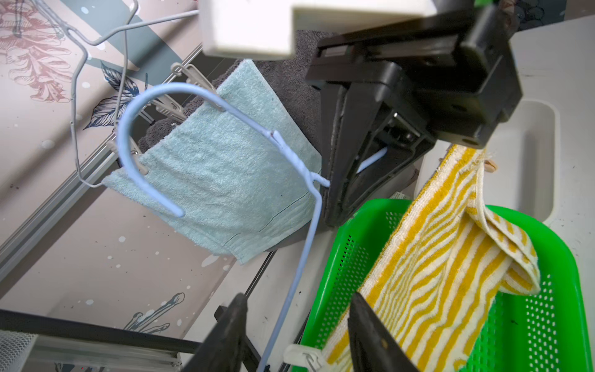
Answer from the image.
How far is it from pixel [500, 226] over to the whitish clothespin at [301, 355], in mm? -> Around 236 mm, point to point.
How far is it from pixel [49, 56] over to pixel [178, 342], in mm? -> Around 542 mm, point to point.
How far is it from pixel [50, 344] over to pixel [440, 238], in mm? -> Around 753 mm, point to point.
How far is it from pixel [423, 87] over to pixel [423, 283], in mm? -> Around 204 mm, point to point.
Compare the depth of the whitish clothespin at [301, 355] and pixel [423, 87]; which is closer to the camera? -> Pixel [423, 87] is closest.
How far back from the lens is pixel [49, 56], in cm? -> That's 39.2 cm.
